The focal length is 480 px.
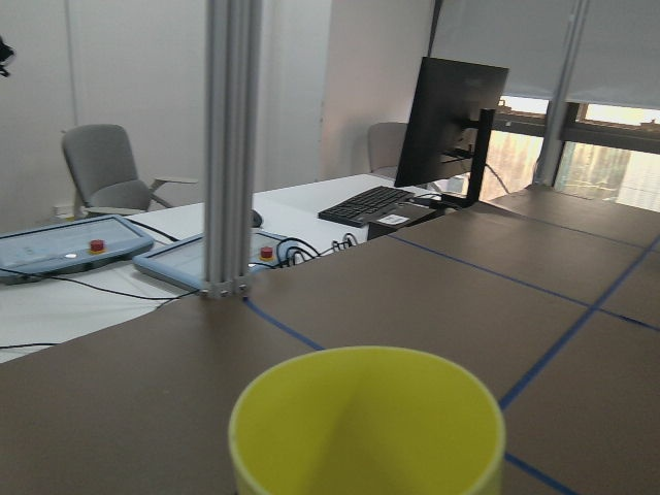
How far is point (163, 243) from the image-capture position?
1.092m

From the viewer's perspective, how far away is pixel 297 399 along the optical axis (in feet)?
0.477

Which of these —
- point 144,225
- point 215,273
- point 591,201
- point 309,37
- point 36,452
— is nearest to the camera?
point 36,452

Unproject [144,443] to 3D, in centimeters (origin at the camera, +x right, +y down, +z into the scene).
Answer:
(-16.2, 17.0, 41.8)

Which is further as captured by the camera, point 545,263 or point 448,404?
point 545,263

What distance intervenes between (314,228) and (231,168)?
2.198 feet

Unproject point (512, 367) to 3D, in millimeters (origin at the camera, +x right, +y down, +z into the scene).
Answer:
(215, 140, 567)

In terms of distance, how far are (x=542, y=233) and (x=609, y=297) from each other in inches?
12.03

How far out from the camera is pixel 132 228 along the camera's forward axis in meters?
1.096

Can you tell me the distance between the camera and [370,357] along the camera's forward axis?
15.2 centimetres

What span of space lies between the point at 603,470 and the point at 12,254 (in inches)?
40.03

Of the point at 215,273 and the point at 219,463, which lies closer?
the point at 219,463

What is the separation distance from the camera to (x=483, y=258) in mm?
891

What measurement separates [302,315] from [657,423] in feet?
1.367

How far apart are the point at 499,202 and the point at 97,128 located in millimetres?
1547

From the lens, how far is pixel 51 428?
1.395ft

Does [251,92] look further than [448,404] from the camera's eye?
Yes

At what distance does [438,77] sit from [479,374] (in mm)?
847

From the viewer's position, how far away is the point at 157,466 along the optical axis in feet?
1.296

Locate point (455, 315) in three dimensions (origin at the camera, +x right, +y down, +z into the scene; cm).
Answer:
(17.8, 9.3, 67.9)

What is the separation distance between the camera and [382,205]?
147.6 centimetres

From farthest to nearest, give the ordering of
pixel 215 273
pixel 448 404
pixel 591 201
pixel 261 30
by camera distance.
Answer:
pixel 591 201
pixel 215 273
pixel 261 30
pixel 448 404

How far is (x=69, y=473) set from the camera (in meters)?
0.382
